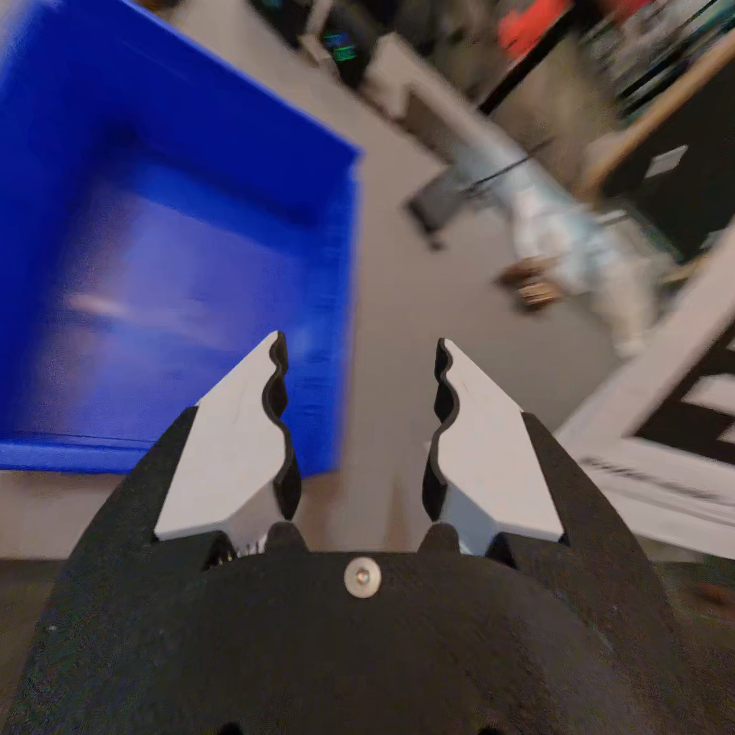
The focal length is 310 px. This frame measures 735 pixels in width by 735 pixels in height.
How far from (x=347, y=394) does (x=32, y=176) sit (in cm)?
28.3

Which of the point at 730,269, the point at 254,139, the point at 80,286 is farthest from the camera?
the point at 254,139

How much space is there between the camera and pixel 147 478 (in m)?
0.07

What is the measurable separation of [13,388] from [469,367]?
11.65 inches

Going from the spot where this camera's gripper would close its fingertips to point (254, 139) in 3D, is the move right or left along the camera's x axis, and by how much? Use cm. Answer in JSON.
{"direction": "left", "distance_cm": 10.1}

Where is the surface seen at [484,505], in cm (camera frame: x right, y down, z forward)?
(2.5, 2.9, 6.5)

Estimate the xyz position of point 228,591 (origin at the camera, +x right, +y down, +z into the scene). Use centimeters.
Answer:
(-2.2, 3.5, 4.8)

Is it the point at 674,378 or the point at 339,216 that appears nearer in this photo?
the point at 674,378

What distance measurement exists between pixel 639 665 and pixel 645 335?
41.18 inches

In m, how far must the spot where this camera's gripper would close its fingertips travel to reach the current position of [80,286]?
0.24

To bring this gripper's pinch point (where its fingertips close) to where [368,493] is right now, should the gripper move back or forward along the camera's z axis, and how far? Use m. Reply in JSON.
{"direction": "forward", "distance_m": 0.183}

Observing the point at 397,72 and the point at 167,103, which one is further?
the point at 397,72

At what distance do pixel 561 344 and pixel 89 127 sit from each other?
2.299 ft

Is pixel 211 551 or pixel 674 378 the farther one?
pixel 674 378

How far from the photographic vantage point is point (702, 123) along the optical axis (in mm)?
385

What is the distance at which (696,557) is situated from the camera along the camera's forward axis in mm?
717

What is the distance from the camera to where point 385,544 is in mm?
335

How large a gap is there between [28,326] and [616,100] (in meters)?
5.46

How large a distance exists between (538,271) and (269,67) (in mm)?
472

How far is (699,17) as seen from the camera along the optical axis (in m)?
3.04

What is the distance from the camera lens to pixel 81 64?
8.43 inches

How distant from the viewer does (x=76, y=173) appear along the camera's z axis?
238 millimetres

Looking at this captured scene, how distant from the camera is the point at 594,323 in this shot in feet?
2.23

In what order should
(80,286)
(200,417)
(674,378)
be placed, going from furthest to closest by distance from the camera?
1. (80,286)
2. (674,378)
3. (200,417)

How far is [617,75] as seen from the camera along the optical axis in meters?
3.69

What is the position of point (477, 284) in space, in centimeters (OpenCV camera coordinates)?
(17.9, -13.5, 50.0)

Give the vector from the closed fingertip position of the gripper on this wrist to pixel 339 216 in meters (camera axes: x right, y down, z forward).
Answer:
(-0.026, -0.125, 0.132)
